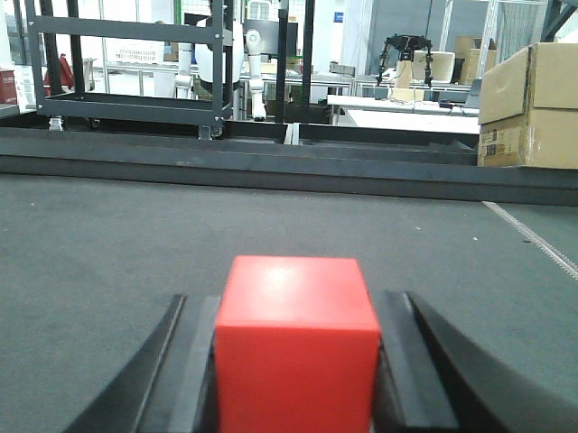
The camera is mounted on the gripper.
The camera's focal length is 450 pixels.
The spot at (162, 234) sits 29.2 in from the camera.
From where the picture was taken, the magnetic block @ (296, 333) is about 3.4 in away.
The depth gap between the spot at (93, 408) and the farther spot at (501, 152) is 39.5 in.
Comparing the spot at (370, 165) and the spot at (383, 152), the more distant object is the spot at (383, 152).
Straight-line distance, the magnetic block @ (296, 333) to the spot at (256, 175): 35.8 in.
